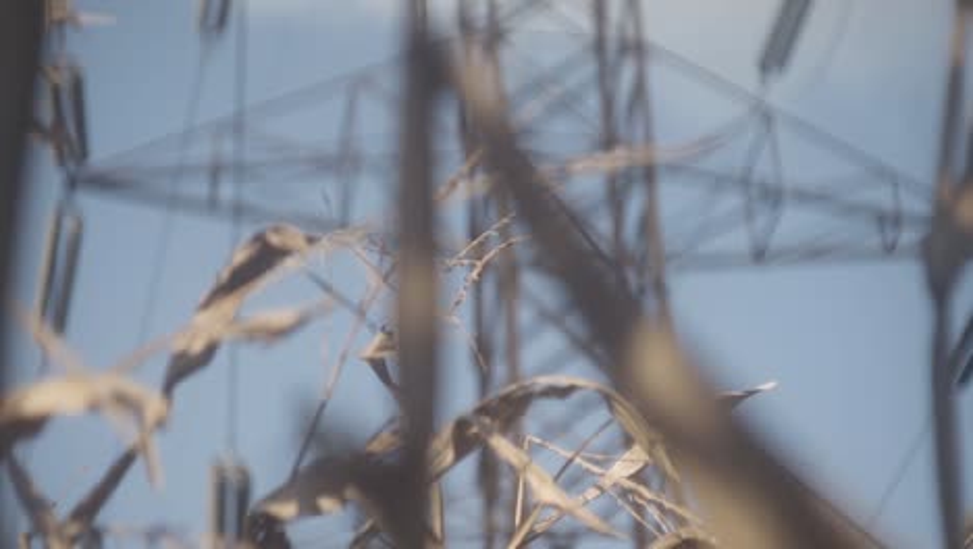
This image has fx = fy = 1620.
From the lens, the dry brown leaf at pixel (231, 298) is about 168.4 centimeters away.
